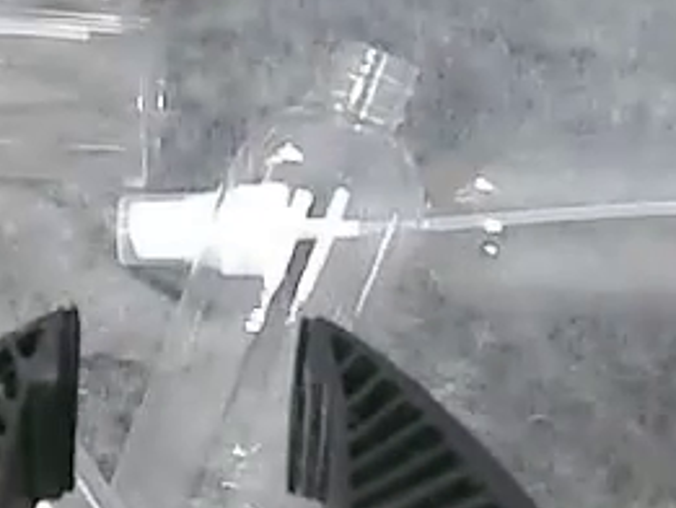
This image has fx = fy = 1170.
- Give me the direct distance from pixel (607, 58) to the uncapped bottle at (247, 322).
Options: 0.113 m | 0.480 m | 0.055 m | 0.233 m
- 0.113 m
- I want to know how far the uncapped bottle at (247, 322) is from the camera.
Options: 0.452 m | 0.288 m
- 0.288 m
- Based on this photo, what's the distance between pixel (224, 434) and pixel (635, 460)?
Options: 0.095 m | 0.046 m
- 0.095 m
- How far away does pixel (418, 206) sit from the point where this was shot?
Options: 0.296 m | 0.205 m | 0.620 m | 0.429 m
- 0.296 m
- Check the photo: how much farther is pixel (607, 58) than pixel (506, 498)?
Options: 0.101 m | 0.784 m | 0.199 m | 0.396 m
- 0.199 m
